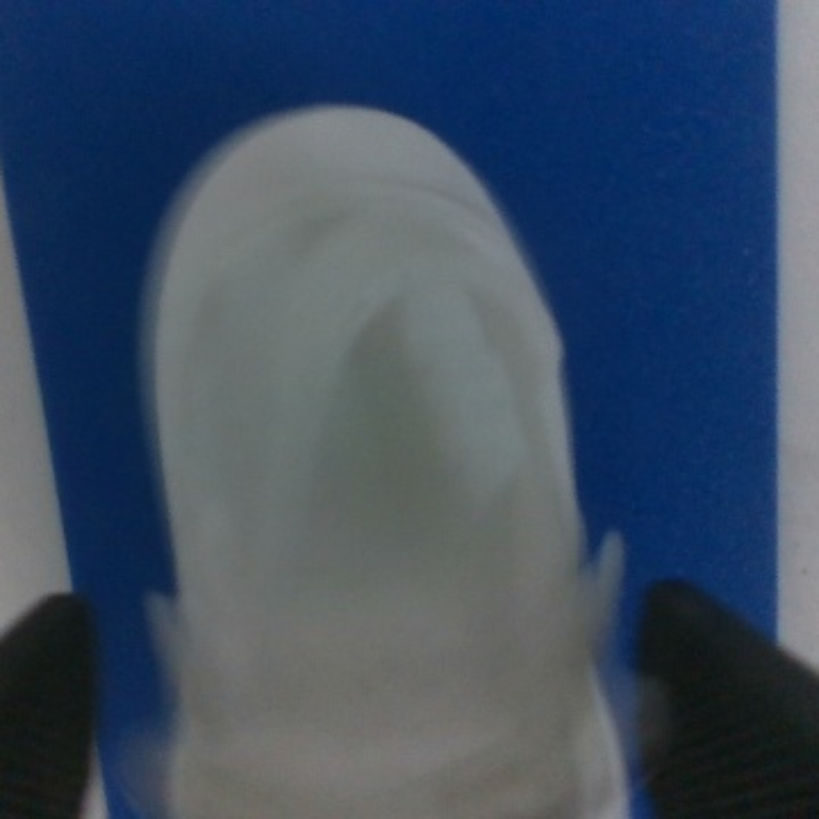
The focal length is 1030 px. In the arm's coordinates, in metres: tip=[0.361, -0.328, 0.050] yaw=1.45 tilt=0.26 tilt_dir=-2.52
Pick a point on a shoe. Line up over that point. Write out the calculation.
Shoe: pixel (374, 433)
Where the gripper would land: (393, 591)
Offset right in the picture ≈ -0.002 m
Offset up in the picture ≈ 0.022 m
Picture right, in the arm's axes = (cos(yaw), sin(yaw)) = (cos(1.45), sin(1.45)) = (0.121, 0.993)
Picture up, in the arm's axes = (-sin(yaw), cos(yaw)) = (-0.993, 0.121)
Move = offset right × picture right + offset up × picture up = -0.002 × (0.121, 0.993) + 0.022 × (-0.993, 0.121) = (-0.022, 0.001) m
Goal = tip + move = (0.361, -0.328) + (-0.022, 0.001) = (0.339, -0.327) m
Length of the move = √((-0.022)² + 0.001²) = 0.022 m
Lined up to begin with (within 0.02 m)? 0.022 ≥ 0.02, so no
